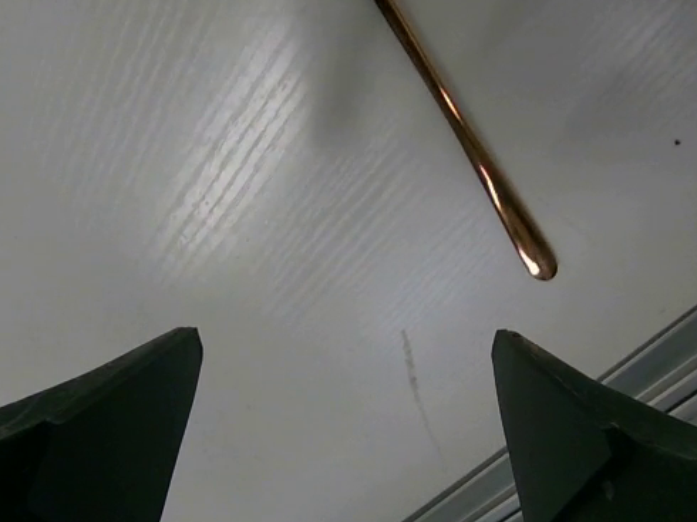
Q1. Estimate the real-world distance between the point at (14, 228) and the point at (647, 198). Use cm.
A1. 25.5 centimeters.

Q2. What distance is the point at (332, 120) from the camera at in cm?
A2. 20.0 centimeters.

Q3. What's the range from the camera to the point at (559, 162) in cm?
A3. 20.0 centimeters.

